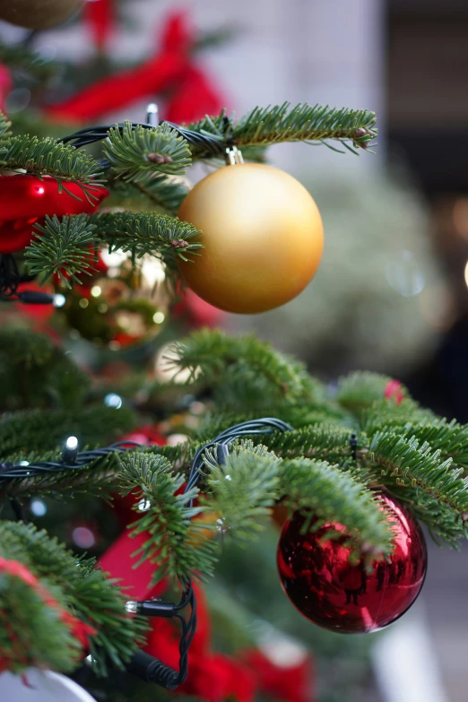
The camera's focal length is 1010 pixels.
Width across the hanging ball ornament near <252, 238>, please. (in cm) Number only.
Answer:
8.1
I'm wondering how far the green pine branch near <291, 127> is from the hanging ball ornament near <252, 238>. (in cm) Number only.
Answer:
6.4
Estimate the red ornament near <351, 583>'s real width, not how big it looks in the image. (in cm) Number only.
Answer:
7.8
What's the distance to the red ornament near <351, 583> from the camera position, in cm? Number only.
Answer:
53.3
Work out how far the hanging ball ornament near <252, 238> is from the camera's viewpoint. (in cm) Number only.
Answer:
54.4
